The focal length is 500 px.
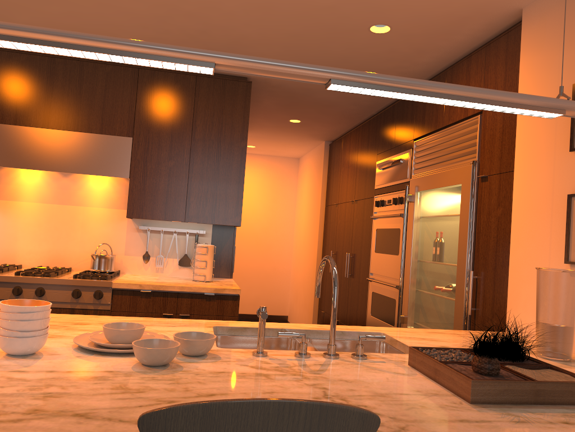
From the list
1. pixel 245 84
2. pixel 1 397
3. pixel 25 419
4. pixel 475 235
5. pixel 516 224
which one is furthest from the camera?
pixel 245 84

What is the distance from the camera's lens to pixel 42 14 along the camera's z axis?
3128mm

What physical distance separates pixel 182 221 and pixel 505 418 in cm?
306

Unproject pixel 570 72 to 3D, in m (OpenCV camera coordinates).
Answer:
(1.27, -0.64, 2.23)

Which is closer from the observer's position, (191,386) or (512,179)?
(191,386)

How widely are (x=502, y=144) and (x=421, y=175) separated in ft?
3.21

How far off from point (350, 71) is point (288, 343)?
46.3 inches

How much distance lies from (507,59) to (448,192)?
0.91 meters

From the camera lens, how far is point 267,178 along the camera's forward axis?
26.0ft

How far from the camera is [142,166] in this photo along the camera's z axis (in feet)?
12.7

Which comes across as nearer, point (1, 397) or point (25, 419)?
point (25, 419)

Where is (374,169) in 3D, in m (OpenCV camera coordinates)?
(0.83, -0.44, 4.72)

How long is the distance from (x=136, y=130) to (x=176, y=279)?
121 cm

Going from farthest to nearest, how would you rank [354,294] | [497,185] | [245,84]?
1. [354,294]
2. [245,84]
3. [497,185]

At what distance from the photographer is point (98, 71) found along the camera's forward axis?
12.5 feet

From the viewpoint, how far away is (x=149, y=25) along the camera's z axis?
317 centimetres

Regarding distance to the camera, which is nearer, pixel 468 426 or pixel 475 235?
pixel 468 426

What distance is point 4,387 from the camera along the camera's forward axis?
1.16 metres

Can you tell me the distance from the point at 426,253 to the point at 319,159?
3322 millimetres

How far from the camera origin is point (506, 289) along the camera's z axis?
103 inches

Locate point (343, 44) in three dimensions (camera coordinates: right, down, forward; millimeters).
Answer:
(364, -1118, 3246)

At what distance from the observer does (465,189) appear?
3053 millimetres

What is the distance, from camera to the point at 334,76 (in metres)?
1.63
